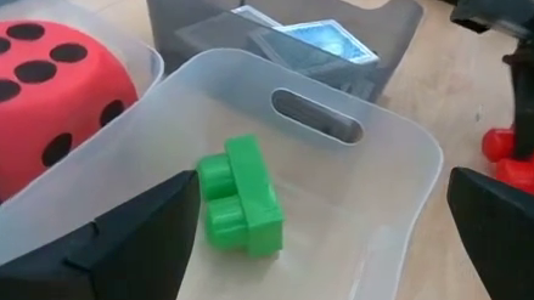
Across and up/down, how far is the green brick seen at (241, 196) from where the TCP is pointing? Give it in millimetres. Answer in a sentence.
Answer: Getting the TCP in line with the green brick seen at (241, 196) takes 34 mm to the left and 56 mm down.
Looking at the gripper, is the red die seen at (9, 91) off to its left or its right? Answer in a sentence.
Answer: The red die seen at (9, 91) is positioned to the gripper's left.
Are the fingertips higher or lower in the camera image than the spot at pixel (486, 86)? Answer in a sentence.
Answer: In the camera image, the fingertips appear lower than the spot at pixel (486, 86).
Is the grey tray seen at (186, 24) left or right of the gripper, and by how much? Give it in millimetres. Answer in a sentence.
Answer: In the left-right direction, the grey tray seen at (186, 24) is displaced from the claw by 81 mm to the left.
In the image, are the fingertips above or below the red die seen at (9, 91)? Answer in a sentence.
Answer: In the image, the fingertips are below the red die seen at (9, 91).
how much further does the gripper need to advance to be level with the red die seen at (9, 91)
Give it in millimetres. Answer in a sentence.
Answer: Along the tool axis, the red die seen at (9, 91) sits beyond the tool tip by 63 mm.
